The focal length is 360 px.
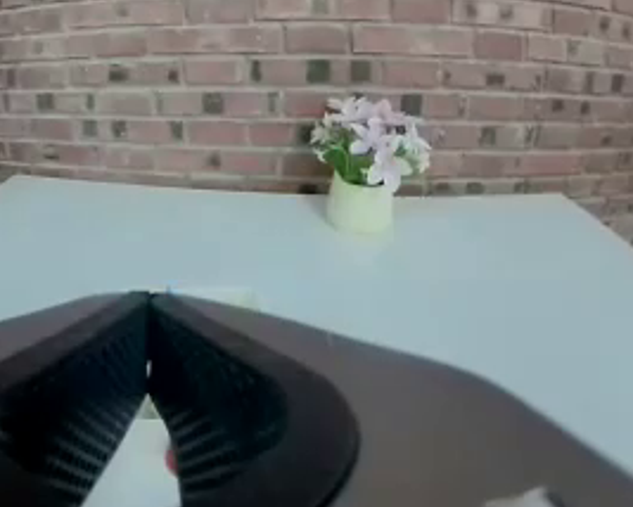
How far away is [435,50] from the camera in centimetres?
60.7

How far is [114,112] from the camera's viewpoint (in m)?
0.558

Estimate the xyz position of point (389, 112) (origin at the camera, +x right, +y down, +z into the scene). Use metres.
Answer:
(0.125, -0.209, 0.567)

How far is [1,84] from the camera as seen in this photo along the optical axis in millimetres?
468

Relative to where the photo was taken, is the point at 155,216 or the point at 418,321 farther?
the point at 155,216

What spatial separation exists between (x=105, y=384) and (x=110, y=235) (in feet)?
1.577

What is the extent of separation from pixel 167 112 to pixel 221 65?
0.448ft

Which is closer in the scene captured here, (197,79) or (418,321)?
(418,321)

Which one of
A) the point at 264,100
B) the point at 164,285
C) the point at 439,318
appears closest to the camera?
the point at 164,285

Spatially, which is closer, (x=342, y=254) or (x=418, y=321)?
(x=418, y=321)

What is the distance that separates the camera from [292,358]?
0.241 ft

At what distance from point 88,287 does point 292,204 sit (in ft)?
1.232

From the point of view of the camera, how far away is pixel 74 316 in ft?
0.270

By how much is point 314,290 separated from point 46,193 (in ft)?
1.683

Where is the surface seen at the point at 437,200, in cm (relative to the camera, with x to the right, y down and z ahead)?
(23.1, -9.1, 73.2)

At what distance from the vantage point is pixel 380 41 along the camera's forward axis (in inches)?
22.82

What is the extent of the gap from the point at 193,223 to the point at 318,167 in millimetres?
266

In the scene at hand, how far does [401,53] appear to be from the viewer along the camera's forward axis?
598 mm

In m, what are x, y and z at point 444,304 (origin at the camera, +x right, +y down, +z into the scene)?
(0.158, 0.066, 0.495)

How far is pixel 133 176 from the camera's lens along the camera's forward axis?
0.639 m

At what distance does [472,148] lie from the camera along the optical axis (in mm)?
727

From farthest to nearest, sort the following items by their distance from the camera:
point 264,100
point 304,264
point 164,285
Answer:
point 264,100 → point 304,264 → point 164,285

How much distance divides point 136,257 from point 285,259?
20.7 cm
